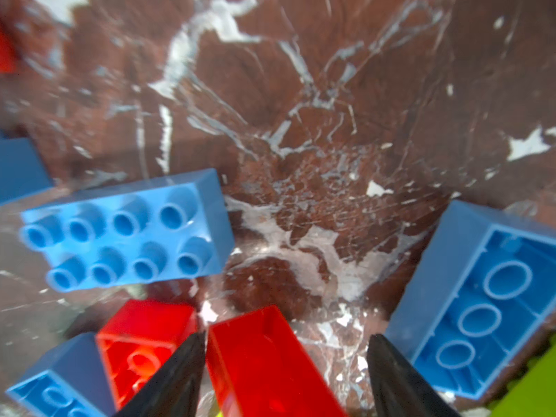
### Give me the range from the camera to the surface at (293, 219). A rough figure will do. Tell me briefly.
Around 9 centimeters.

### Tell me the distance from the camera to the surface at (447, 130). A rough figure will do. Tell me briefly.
8 centimeters or so.

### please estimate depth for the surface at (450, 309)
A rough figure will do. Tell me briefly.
Maybe 8 centimeters.

